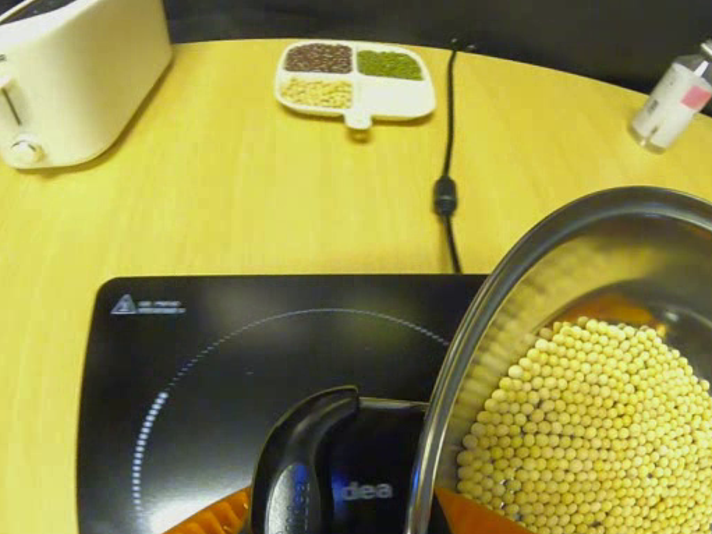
farther from viewpoint point 623,108 vs point 208,399	point 623,108
farther from viewpoint point 198,197 vs point 273,0	point 273,0
farther from viewpoint point 351,406 vs point 499,173	point 499,173
Euclidean distance point 351,406 to point 623,108	0.617 meters
point 396,113 depth	0.396 meters
